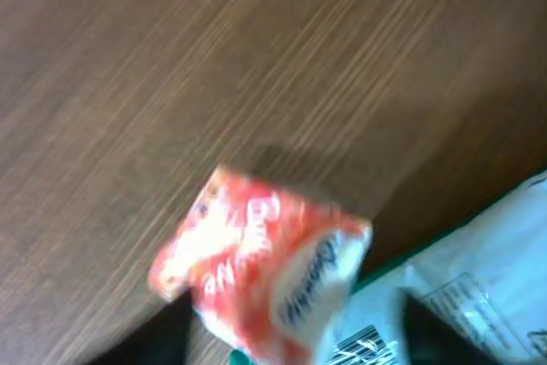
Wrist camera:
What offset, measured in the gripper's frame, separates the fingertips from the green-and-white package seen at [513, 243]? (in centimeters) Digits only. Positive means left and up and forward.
[-7.6, 0.4, 2.4]
